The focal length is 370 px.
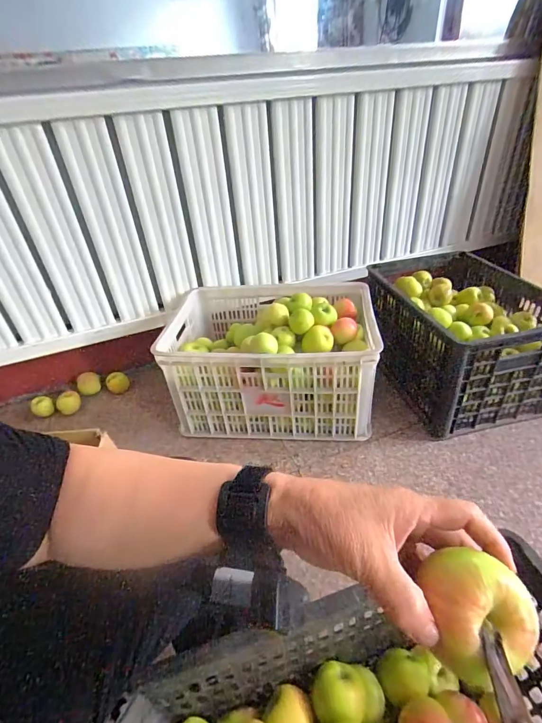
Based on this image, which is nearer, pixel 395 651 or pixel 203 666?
pixel 203 666

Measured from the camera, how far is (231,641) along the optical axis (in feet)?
1.236

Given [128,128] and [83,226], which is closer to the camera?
[128,128]

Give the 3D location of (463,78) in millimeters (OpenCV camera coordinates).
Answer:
(566, -831, 1082)

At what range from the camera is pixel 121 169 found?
99.9cm

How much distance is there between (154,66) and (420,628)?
3.708ft

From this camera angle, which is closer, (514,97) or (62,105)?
(62,105)

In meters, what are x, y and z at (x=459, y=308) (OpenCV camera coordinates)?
(0.523, -0.148, 1.023)

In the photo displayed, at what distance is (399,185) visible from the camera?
4.363 feet

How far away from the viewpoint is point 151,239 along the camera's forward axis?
3.724 ft

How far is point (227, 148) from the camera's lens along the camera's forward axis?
3.980 feet

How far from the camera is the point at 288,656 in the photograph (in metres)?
0.423

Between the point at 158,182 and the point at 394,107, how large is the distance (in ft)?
2.417

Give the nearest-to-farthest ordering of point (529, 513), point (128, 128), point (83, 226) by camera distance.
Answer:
point (529, 513)
point (128, 128)
point (83, 226)

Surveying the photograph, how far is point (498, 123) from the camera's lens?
1.244 m

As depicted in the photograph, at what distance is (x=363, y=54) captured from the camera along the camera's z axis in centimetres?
95.1

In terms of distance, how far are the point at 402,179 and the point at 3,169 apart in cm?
120.8

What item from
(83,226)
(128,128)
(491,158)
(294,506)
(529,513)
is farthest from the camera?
(491,158)

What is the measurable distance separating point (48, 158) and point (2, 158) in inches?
3.77

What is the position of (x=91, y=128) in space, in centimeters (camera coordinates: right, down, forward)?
(-43.3, -56.0, 88.6)

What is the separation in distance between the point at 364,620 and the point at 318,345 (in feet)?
1.850

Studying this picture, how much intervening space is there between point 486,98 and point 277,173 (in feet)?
2.264

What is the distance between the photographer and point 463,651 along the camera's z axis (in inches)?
7.65
